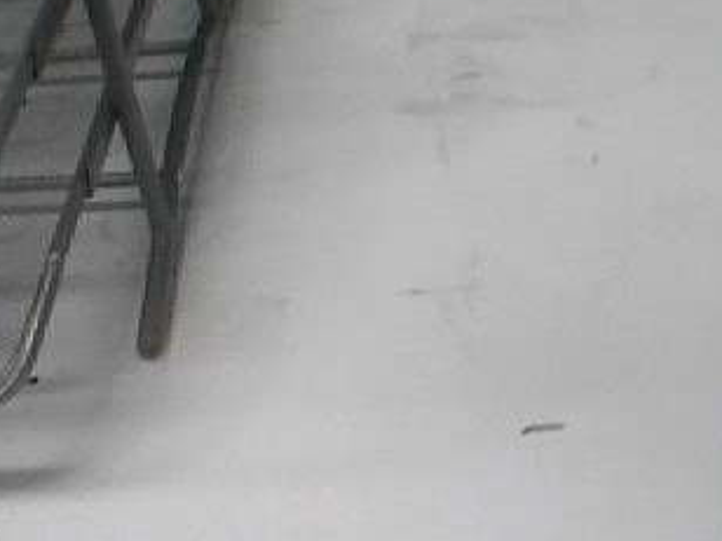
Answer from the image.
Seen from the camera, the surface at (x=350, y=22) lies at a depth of 60.4 centimeters.
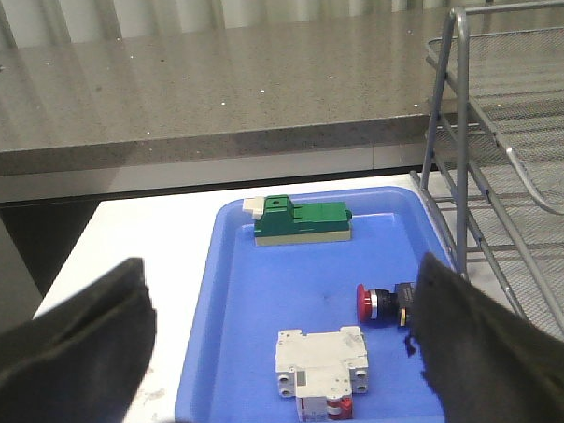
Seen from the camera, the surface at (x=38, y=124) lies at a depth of 73.6 centimeters.
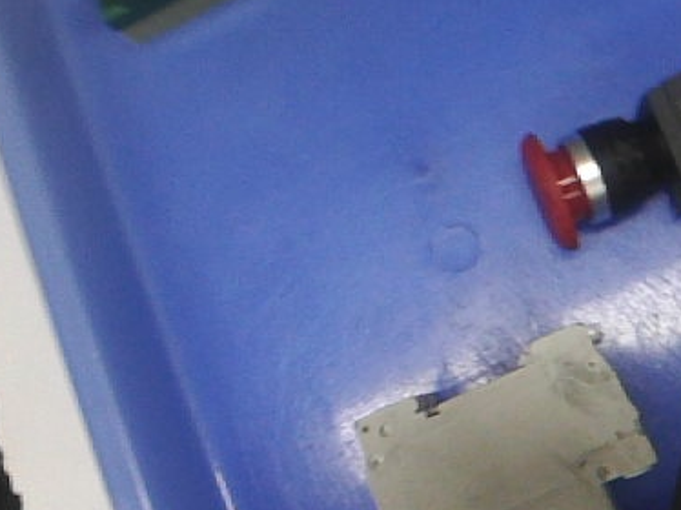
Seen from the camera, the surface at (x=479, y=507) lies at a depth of 24.6 centimeters.
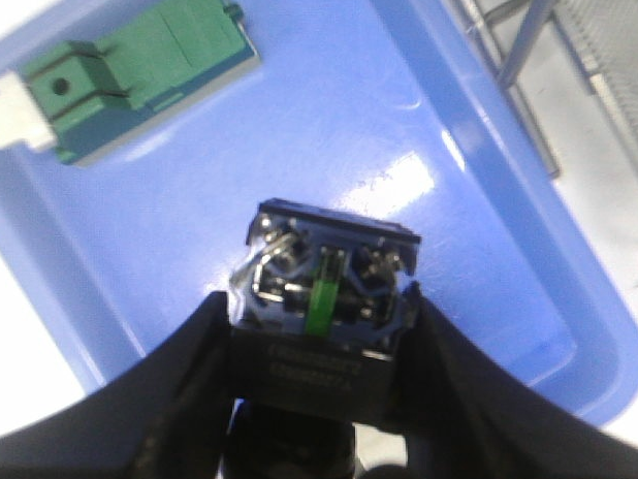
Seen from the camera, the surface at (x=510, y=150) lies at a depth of 25.2 centimeters.
